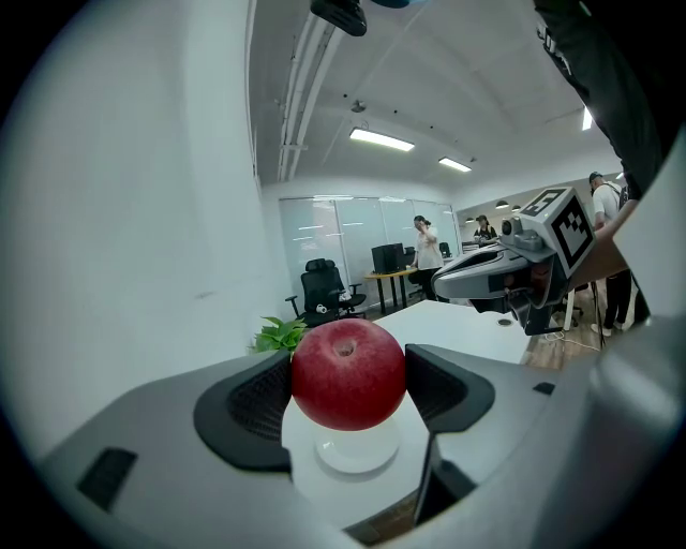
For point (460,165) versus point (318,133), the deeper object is point (460,165).
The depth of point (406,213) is 12.3 ft.
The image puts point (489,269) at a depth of 0.4 ft.
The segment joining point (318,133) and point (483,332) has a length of 11.1 ft.
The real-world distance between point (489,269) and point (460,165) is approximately 14.7 ft.
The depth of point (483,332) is 1.5 ft.
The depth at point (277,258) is 8.6 ft.
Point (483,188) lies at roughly 11.9 ft from the camera.
